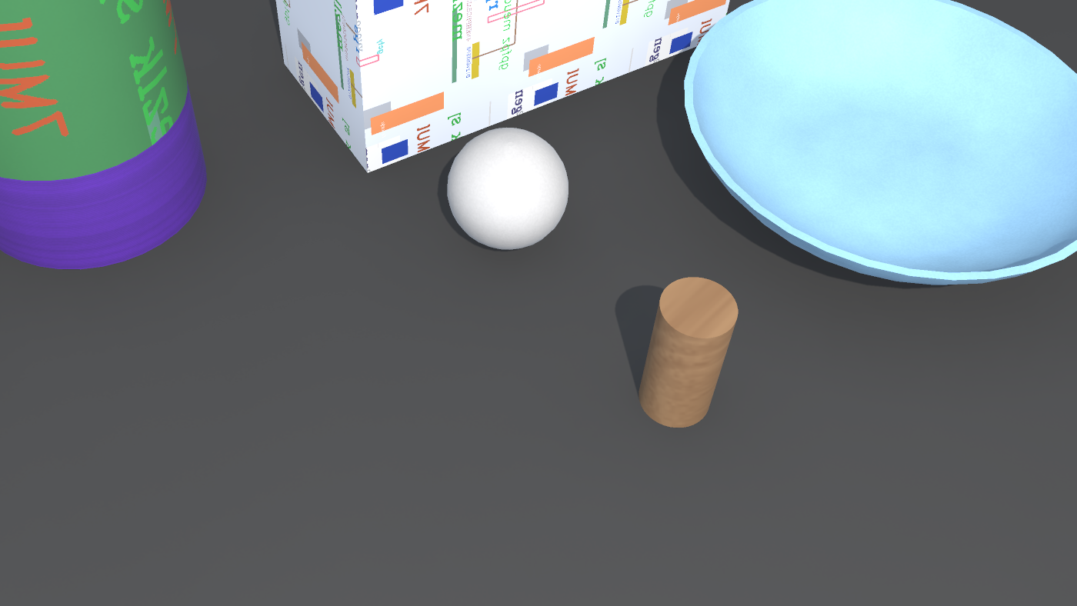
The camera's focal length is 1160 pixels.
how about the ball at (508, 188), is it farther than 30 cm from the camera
yep
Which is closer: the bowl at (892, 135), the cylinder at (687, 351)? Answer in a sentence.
Between the bowl at (892, 135) and the cylinder at (687, 351), the one closer to the camera is the cylinder.
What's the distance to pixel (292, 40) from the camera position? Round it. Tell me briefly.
The range from the camera to pixel (292, 40) is 42 cm.
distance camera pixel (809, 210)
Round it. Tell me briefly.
The range from the camera to pixel (809, 210) is 41 cm.
